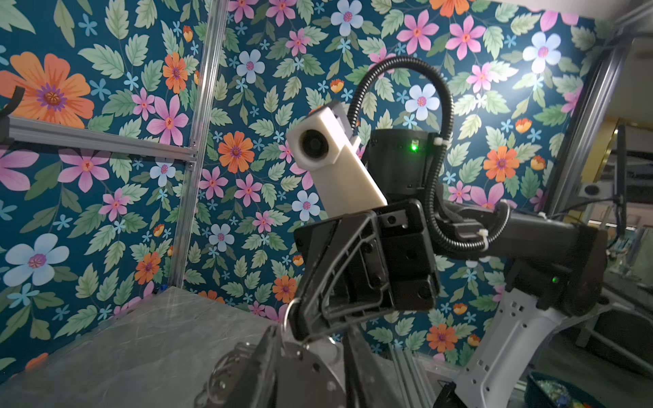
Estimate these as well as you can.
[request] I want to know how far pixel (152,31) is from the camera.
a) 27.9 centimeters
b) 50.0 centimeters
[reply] b
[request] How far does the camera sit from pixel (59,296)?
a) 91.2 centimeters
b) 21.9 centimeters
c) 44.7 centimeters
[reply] c
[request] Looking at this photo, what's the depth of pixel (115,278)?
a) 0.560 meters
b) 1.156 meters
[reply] a
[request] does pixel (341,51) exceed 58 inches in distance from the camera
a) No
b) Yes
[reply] a
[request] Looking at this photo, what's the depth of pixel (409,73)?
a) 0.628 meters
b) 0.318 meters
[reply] a
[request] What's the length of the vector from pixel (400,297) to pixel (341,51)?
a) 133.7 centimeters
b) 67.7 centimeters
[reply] b
